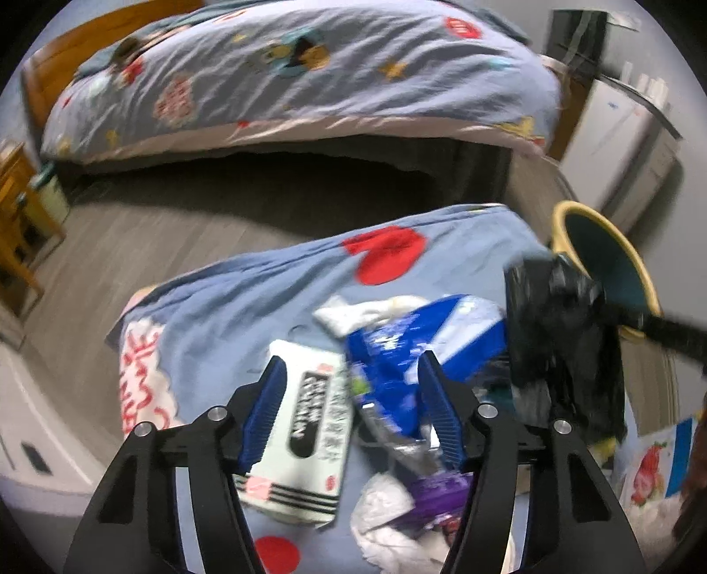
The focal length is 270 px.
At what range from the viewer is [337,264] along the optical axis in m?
0.256

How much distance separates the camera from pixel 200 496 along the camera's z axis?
41mm

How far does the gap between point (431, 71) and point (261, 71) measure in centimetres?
33.1

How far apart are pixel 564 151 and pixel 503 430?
1630 millimetres

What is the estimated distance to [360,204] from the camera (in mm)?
672

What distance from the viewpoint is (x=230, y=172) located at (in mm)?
733

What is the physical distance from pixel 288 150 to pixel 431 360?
0.593m

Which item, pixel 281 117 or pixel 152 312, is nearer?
pixel 152 312

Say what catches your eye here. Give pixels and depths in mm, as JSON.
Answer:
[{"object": "wrinkled pale-blue patterned quilt", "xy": [309, 75], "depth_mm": 387}, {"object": "shiny blue-and-white foil wrapper", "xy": [411, 349], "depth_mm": 158}]

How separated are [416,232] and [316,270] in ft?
0.391

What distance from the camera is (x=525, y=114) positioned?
0.273 metres

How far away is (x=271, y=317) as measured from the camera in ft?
0.745

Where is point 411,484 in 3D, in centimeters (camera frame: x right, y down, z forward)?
(3.9, 13.2, 15.0)

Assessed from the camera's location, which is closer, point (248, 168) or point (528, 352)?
point (528, 352)

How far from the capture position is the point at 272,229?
24.18 inches

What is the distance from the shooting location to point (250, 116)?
0.454m

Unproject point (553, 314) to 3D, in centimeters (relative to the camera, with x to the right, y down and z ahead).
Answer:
(12.6, 1.4, 13.8)

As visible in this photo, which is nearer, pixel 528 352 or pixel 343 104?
pixel 528 352
